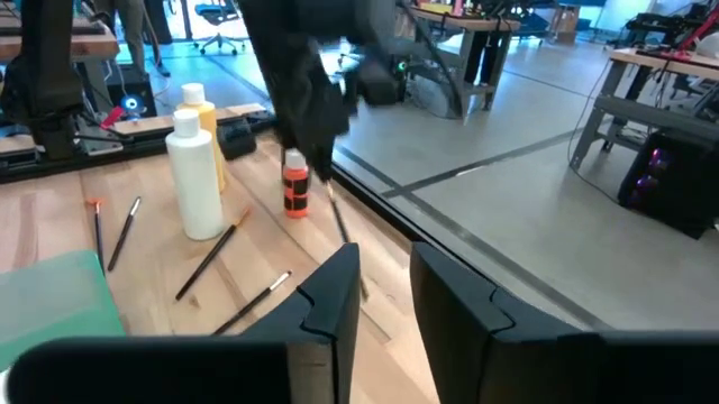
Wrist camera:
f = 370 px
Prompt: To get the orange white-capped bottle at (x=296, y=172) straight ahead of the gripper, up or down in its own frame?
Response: down

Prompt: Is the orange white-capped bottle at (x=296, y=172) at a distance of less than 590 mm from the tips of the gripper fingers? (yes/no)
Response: yes

